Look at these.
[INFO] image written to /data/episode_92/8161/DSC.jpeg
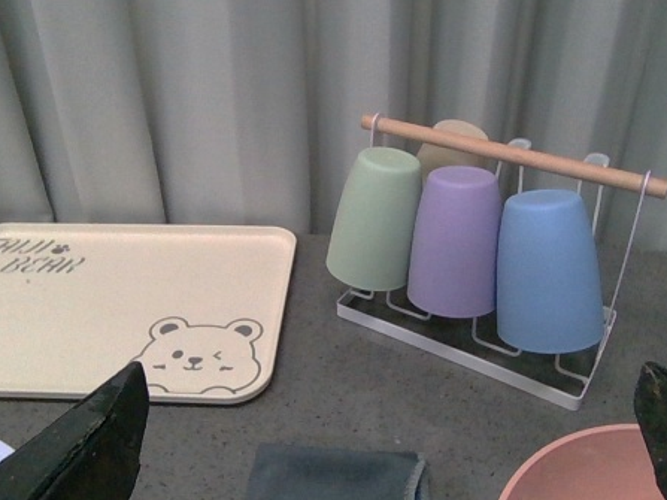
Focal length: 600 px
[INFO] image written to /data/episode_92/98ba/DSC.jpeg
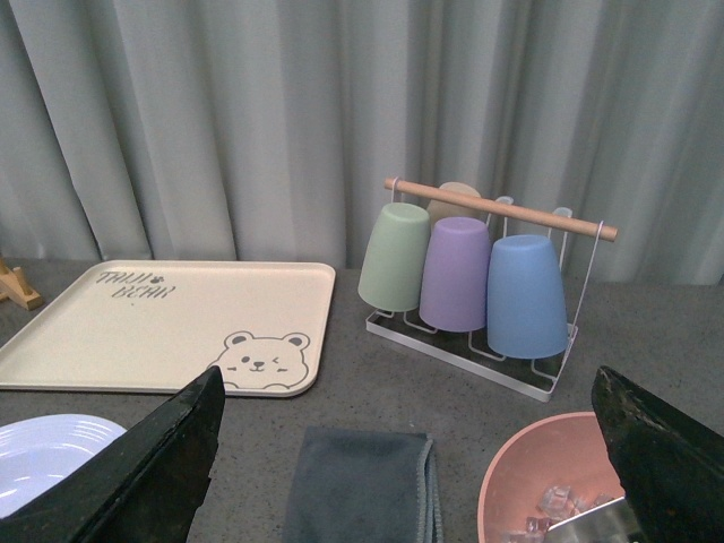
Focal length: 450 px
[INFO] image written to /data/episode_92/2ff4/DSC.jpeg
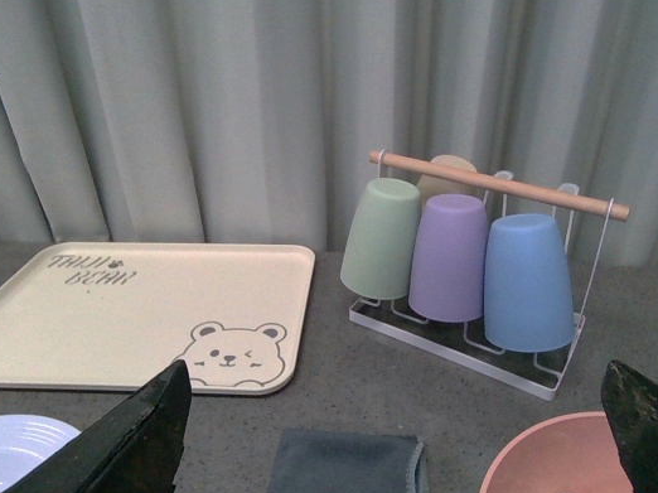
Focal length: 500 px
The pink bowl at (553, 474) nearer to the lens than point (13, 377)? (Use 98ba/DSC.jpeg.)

Yes.

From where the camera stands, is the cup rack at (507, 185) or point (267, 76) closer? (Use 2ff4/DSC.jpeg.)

Closer: the cup rack at (507, 185)

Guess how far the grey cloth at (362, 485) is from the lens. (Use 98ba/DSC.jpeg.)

Roughly 377 millimeters.

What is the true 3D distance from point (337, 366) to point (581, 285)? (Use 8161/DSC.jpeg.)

Around 209 millimeters, point to point.

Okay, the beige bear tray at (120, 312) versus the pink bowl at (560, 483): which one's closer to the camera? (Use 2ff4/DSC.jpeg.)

That would be the pink bowl.

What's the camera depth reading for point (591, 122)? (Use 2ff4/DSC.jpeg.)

The camera is 613 millimeters from point (591, 122).

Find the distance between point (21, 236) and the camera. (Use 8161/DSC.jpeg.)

I'd say 709 millimeters.

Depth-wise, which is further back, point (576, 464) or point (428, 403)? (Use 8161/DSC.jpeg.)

Point (428, 403), I'd say.

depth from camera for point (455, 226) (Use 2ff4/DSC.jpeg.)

444 millimeters from the camera.

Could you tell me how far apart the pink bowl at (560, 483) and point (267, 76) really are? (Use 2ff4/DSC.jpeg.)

They're about 501 millimeters apart.

